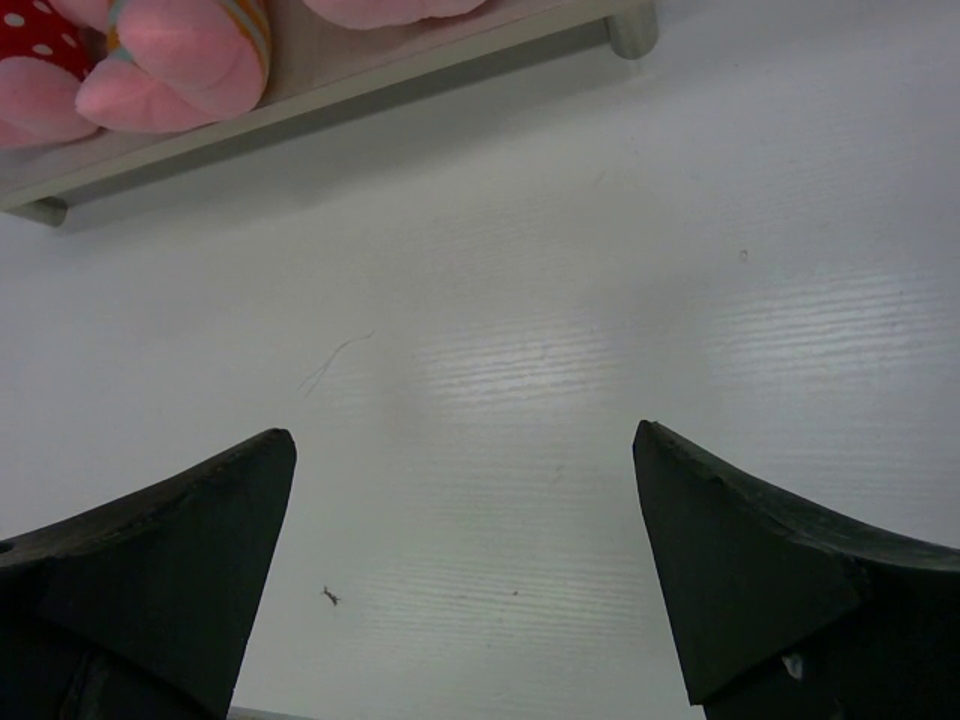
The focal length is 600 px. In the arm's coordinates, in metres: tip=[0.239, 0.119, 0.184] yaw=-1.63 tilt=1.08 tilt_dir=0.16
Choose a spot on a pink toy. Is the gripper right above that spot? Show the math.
Pink toy: pixel (45, 60)
Spot straight below the gripper: (600, 451)
Offset right in the image: about -0.263 m
Offset up in the image: about 0.211 m
Image right, in the arm's axes = (cos(yaw), sin(yaw)) = (cos(-1.63), sin(-1.63)) = (-0.059, -0.998)
Image up, in the arm's axes = (-sin(yaw), cos(yaw)) = (0.998, -0.059)
Move = offset right * image right + offset up * image up = -0.263 * (-0.059, -0.998) + 0.211 * (0.998, -0.059) = (0.226, 0.250) m
Goal = tip + move = (0.239, 0.119) + (0.226, 0.250) = (0.465, 0.369) m
Length of the move = sqrt(0.226^2 + 0.250^2) = 0.337 m
Lined up (within 0.02 m)? 0.337 >= 0.02, so no
